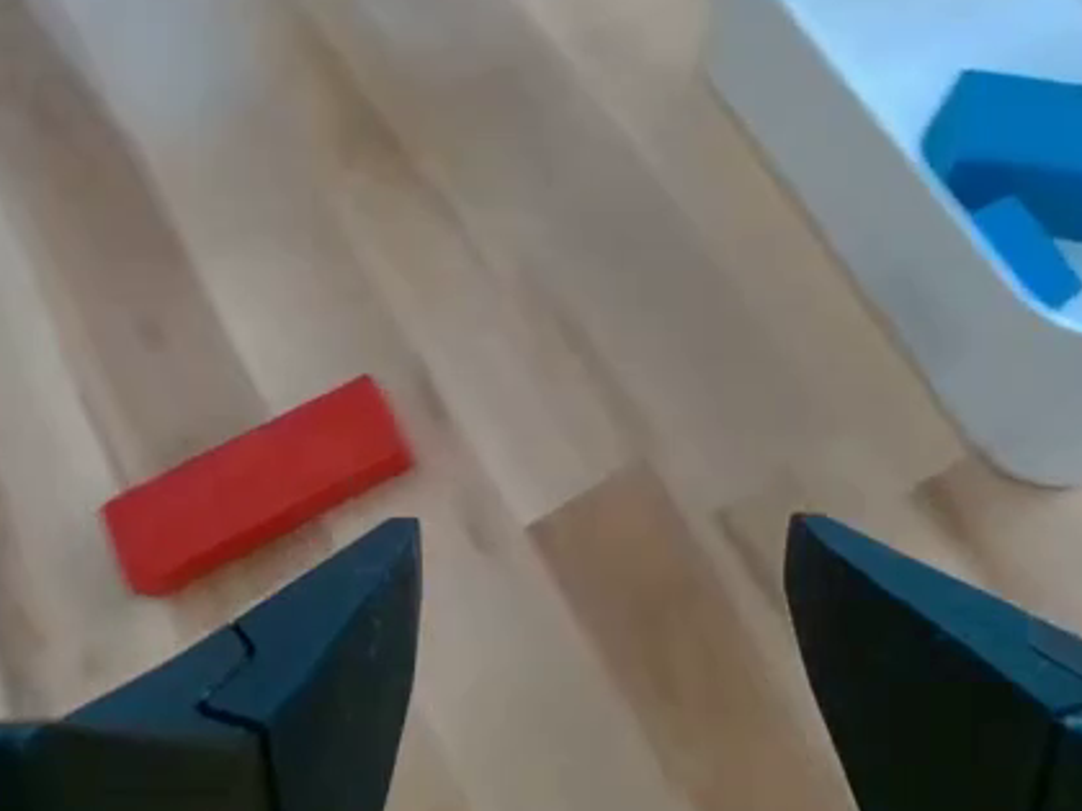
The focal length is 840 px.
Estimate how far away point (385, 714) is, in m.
0.088
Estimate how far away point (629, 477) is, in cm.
22.4
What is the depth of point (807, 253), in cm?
24.9
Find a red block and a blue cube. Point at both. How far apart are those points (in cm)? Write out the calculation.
Red block: pixel (315, 456), depth: about 21.3 cm
Blue cube: pixel (1018, 238), depth: about 21.3 cm
Difference across the image: about 18.9 cm
Depth difference = 21.3 - 21.3 = 0.0 cm
Straight-line distance = sqrt(difference across the image^2 + depth difference^2) = sqrt(18.9^2 + 0.0^2) = 18.9 cm
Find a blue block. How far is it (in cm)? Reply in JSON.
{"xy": [1080, 148], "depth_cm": 22.1}
